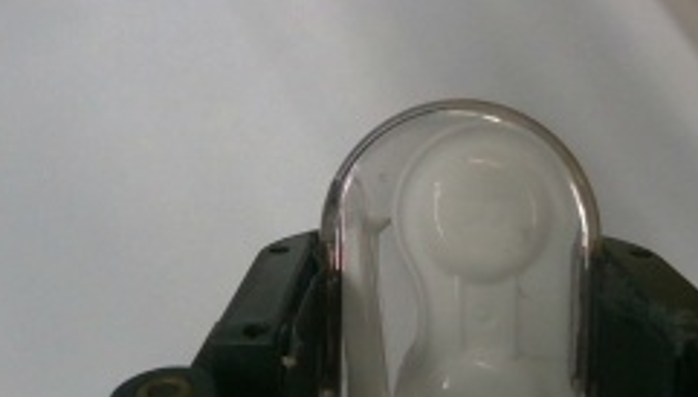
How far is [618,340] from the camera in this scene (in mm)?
73

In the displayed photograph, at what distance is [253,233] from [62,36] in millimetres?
121

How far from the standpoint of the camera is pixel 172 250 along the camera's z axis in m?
0.259

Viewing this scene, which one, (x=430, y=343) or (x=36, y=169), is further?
(x=36, y=169)

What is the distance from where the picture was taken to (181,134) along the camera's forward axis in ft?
0.881

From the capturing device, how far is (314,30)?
0.886 ft

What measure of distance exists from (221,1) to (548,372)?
0.781 feet

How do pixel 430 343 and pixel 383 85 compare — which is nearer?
pixel 430 343

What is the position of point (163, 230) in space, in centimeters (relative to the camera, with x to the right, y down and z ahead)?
(-7.5, 1.4, 26.1)

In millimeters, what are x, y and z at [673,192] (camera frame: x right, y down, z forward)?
(126, -2, 238)

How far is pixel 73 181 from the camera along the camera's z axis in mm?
270

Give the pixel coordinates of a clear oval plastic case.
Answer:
(459, 320)

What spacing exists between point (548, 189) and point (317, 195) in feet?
0.585

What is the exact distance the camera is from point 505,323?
80 mm

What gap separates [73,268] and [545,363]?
0.753 feet

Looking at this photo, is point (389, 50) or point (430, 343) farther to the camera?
point (389, 50)

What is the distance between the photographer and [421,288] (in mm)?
83

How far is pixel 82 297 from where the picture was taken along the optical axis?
0.854 ft
